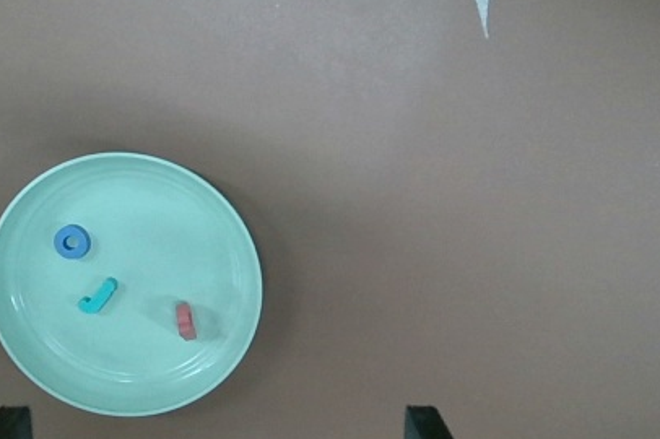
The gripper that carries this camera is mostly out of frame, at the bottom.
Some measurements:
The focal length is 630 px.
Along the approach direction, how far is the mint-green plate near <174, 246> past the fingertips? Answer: Looks like 30.4 cm.
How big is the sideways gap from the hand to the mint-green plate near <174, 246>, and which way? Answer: Just about 5.4 cm left.
